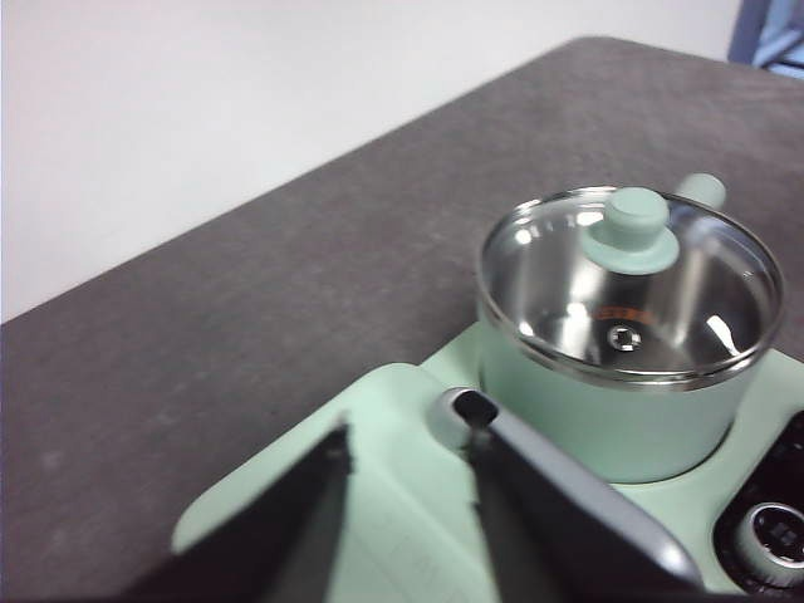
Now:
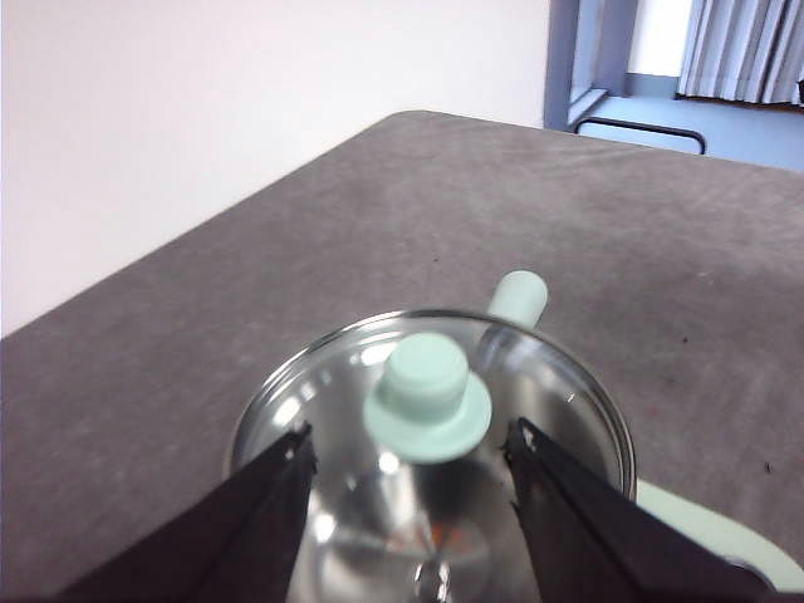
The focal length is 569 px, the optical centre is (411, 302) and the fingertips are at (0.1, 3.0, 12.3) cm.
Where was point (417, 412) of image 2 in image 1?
[622, 241]
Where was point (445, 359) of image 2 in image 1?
[653, 204]
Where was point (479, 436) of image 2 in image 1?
[666, 265]
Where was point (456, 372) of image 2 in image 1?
[660, 214]
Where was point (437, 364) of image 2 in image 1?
[647, 206]
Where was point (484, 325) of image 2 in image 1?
[670, 205]
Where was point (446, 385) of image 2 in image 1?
[652, 221]
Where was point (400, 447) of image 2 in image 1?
[606, 264]
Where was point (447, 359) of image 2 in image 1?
[655, 204]
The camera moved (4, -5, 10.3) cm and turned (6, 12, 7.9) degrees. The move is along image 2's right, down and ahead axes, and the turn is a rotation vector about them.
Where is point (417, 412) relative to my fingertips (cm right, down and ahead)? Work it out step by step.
Match in image 1: (622, 241)
Lens distortion: small
Without the rotation = (622, 241) rotated by (-6, -12, -7.9) degrees = (488, 284)
Disparity in y = 284 - 412 = -128 px
Pixels from centre = 284 - 302 = -18 px
Depth = (focal length · move down - pixels from centre · move ahead) / disparity = (569 · (-5) - (-18) · 10.3) / (-128) = (-2845 - (-185.4)) / (-128) = -2659.6 / (-128) = 20.8 cm
Right of the camera = (x - centre x) · depth / focal length = (417 - 411) · 20.8 / 569 = 0.2 cm
Down from the camera = (y - centre y) · depth / focal length = (412 - 302) · 20.8 / 569 = 4.0 cm
From the fingertips = (right, down, depth) - fingertips = (0.2, 4.0, 20.8) - (0.1, 3.0, 12.3) = (0.1, 1.0, 8.5) cm
Would closing now pinch that exact spot? no
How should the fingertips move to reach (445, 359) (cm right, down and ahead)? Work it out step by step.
Match in image 1: (653, 204)
Lens distortion: small
Without the rotation = (653, 204) rotated by (-6, -12, -7.9) degrees = (510, 247)
Disparity in y = 247 - 359 = -112 px
Pixels from centre = 247 - 302 = -55 px
Depth = (focal length · move down - pixels from centre · move ahead) / disparity = (569 · (-5) - (-55) · 10.3) / (-112) = (-2845 - (-566.5)) / (-112) = -2278.5 / (-112) = 20.3 cm
Right of the camera = (x - centre x) · depth / focal length = (445 - 411) · 20.3 / 569 = 1.2 cm
Down from the camera = (y - centre y) · depth / focal length = (359 - 302) · 20.3 / 569 = 2.0 cm
From the fingertips = (right, down, depth) - fingertips = (1.2, 2.0, 20.3) - (0.1, 3.0, 12.3) = (1.1, -1.0, 8.0) cm
Would closing now pinch that exact spot? no
